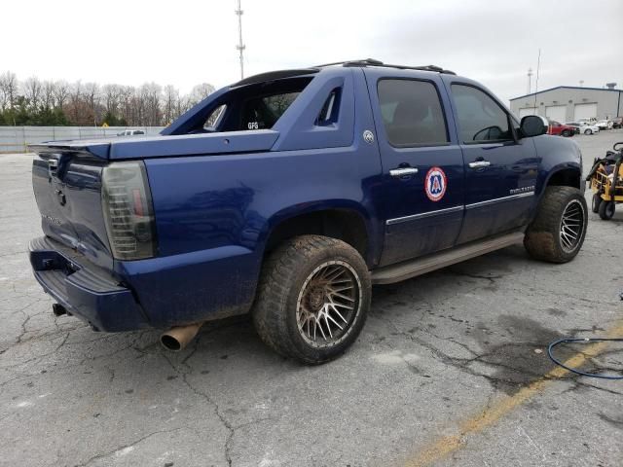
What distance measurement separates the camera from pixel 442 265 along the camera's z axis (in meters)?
3.91

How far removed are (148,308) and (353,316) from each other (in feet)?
4.43

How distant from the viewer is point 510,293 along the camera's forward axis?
4398 mm

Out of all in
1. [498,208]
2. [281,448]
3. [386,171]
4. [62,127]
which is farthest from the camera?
[62,127]

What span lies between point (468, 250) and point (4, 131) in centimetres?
5513

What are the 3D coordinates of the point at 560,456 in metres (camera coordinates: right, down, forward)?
(1.14, 1.02, 2.22)

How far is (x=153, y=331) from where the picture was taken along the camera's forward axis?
3.76m

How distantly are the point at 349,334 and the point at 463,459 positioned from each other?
1151 mm

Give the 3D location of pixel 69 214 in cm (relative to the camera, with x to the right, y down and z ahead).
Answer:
(-143, -11, 286)

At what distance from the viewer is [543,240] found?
5.05 m

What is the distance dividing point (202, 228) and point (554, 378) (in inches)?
88.1

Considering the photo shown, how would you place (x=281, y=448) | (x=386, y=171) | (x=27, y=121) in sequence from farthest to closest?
(x=27, y=121), (x=386, y=171), (x=281, y=448)

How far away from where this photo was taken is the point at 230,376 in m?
3.05

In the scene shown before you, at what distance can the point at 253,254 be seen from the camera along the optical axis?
9.03 ft

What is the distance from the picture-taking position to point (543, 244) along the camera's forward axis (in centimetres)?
506

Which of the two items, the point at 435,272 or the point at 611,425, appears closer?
the point at 611,425

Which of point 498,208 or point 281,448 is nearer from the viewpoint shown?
point 281,448

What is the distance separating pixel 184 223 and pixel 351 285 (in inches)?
48.7

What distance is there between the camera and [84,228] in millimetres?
2715

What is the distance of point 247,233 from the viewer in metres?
2.70

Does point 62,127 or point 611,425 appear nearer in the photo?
point 611,425

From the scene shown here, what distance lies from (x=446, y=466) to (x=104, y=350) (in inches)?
96.2

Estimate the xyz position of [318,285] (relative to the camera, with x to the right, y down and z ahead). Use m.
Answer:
(0.05, 0.34, 3.13)
